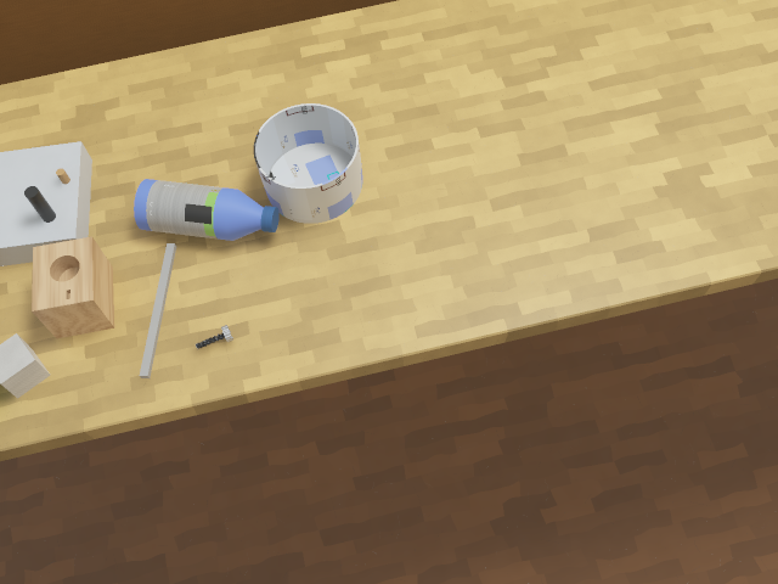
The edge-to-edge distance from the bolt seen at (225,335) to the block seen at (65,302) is 0.10 meters.
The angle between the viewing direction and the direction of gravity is 28°.
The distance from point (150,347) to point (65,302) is 0.10 meters.
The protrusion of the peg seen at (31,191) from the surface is 0.05 meters.
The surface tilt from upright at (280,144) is 1°.
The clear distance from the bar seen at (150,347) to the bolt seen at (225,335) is 0.05 meters.
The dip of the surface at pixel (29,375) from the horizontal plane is 90°.
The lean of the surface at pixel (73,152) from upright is 89°.
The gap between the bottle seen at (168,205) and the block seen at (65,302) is 0.05 meters.
